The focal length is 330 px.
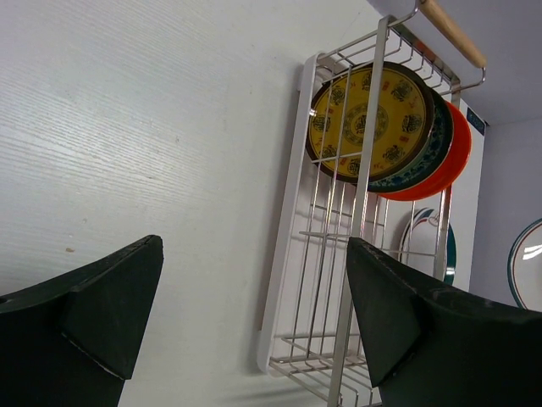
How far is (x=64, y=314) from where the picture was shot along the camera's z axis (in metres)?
0.079

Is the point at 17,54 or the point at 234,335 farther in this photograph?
the point at 234,335

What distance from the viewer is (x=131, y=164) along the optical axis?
0.335 meters

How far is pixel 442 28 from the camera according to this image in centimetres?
35.7

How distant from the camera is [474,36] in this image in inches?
23.88

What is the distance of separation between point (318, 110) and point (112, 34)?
0.810 feet

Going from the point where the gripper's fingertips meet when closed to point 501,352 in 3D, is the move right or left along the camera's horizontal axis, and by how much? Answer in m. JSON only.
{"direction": "right", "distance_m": 0.043}

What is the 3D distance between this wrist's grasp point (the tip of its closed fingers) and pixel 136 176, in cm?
23.1

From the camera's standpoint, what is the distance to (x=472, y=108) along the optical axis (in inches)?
32.34

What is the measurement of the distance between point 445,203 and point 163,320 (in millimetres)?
376

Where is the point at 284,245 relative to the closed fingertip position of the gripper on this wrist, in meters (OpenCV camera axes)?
(0.031, 0.031, 0.265)

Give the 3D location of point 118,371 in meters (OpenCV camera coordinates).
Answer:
(-0.047, 0.053, 0.106)

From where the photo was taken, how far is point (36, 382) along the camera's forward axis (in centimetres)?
7.1

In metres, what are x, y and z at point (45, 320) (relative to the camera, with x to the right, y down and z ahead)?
(-0.048, 0.025, 0.072)

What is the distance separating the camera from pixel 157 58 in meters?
0.350

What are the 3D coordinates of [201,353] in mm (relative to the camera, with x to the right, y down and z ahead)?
(-73, 168, 380)

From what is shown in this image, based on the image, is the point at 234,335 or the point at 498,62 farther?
the point at 498,62

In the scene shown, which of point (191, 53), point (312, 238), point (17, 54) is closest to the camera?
point (17, 54)

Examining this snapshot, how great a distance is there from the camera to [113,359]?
0.102 metres

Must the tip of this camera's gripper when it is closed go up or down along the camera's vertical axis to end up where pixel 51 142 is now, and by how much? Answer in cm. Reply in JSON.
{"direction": "up", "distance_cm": 7.5}

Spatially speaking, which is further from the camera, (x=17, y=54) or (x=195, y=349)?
(x=195, y=349)

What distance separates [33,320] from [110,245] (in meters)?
0.276

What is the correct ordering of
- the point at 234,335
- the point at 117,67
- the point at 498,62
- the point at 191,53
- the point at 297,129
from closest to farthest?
the point at 117,67 < the point at 191,53 < the point at 234,335 < the point at 297,129 < the point at 498,62

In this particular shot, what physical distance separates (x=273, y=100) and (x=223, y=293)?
0.257 m

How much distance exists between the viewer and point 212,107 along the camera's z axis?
0.390 meters

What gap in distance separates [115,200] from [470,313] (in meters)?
0.323

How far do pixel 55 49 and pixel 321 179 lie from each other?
335mm
